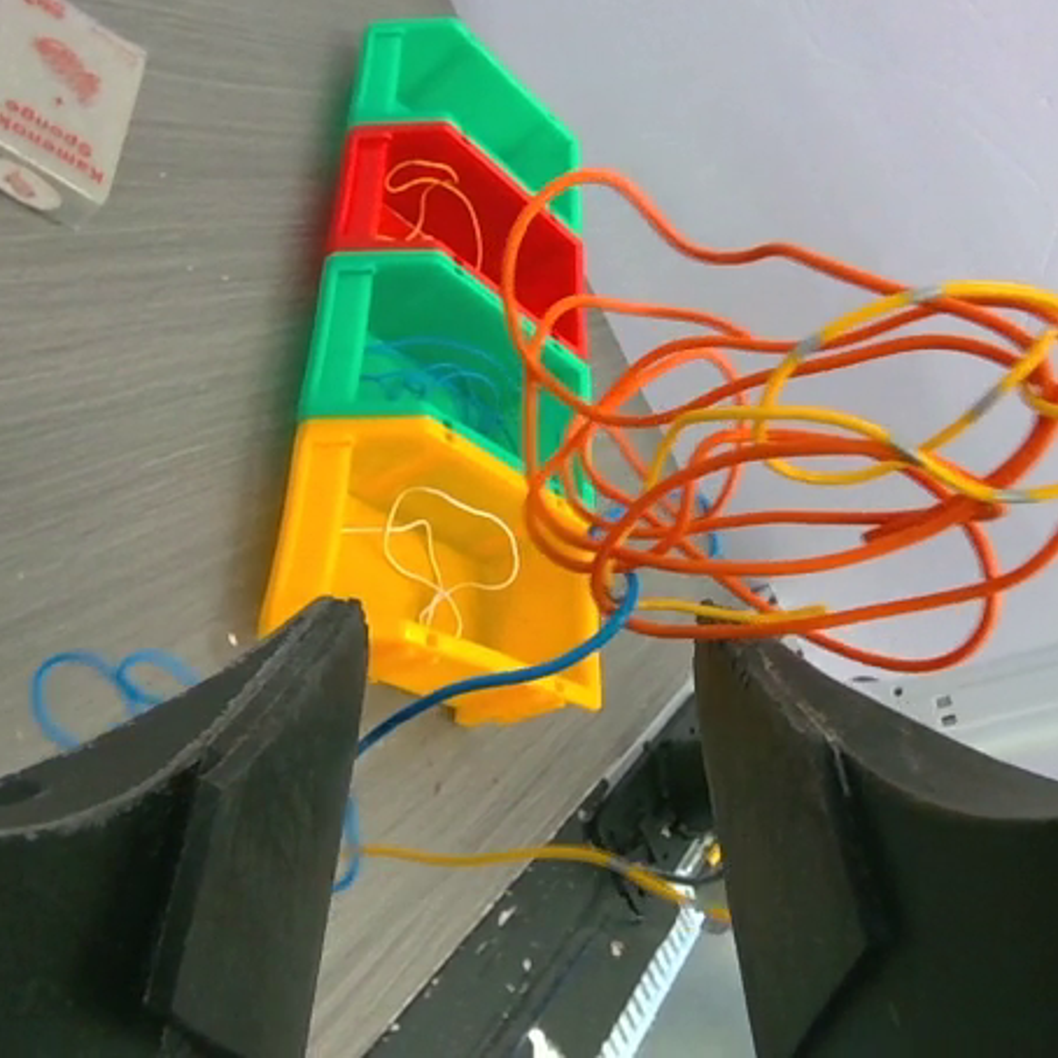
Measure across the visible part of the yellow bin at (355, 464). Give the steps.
Real span ~ 13.4 cm
Opposite edges: (415, 693), (465, 439)
Span in pixels = sqrt((465 - 415)**2 + (693 - 439)**2) = 259 px
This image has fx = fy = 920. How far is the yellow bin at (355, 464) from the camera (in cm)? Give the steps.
Depth = focal length * real span / span in pixels = 920 * 13.4 / 259 = 47.6 cm
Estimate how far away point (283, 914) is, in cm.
9.9
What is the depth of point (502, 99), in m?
0.704
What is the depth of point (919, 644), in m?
0.854
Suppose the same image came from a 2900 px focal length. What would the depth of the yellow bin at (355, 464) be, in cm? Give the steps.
Depth = focal length * real span / span in pixels = 2900 * 13.4 / 259 = 150.0 cm
